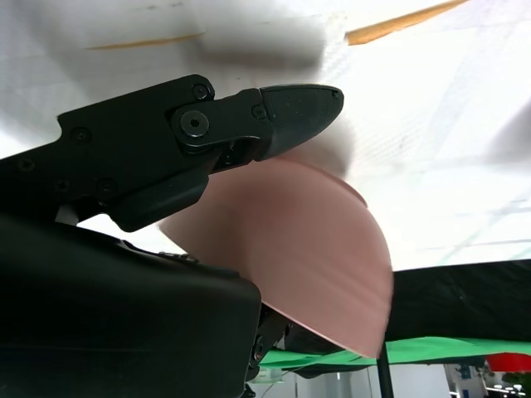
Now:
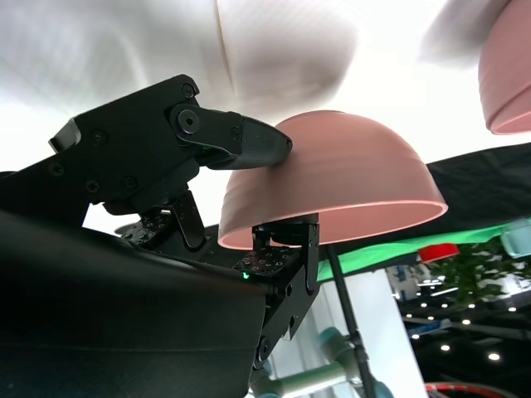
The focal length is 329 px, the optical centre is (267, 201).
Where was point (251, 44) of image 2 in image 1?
hidden
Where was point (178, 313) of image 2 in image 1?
on the gripper
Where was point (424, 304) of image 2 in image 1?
out of view
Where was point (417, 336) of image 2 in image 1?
out of view
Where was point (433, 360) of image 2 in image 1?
out of view
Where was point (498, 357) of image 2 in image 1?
out of view
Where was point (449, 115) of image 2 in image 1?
[529, 215]
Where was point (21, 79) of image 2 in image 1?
hidden
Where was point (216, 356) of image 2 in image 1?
on the gripper
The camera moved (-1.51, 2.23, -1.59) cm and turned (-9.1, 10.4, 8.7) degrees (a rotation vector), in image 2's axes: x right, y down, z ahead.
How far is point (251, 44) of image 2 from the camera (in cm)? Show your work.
Same point in image 1: hidden, so can't triangulate
Estimated depth ≈ 16.6 cm
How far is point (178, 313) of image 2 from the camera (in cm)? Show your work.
Same point in image 1: it moves with the camera, so can't triangulate
Estimated depth ≈ 7.0 cm
